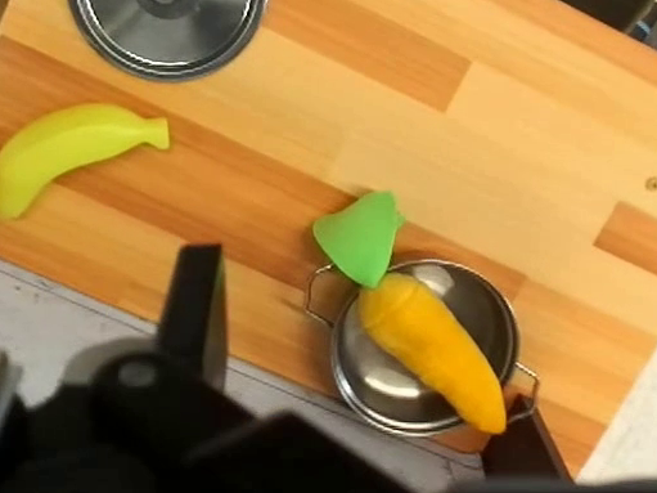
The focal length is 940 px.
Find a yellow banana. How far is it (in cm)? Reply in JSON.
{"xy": [75, 135], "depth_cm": 46.9}
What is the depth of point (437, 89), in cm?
50.2
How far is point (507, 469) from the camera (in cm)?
51.4
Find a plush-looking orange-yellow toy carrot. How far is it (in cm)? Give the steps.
Location: (412, 326)
Edges: (371, 288), (504, 405)
Apparent span = sqrt((504 - 371)^2 + (405 - 288)^2) = 177 px
Real span ≈ 9.1 cm
Depth = focal length * real span / apparent span = 940 * 9.1 / 177 = 48.3 cm
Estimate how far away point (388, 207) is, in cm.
50.4
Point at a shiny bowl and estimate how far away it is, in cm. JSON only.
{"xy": [395, 403], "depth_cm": 51.9}
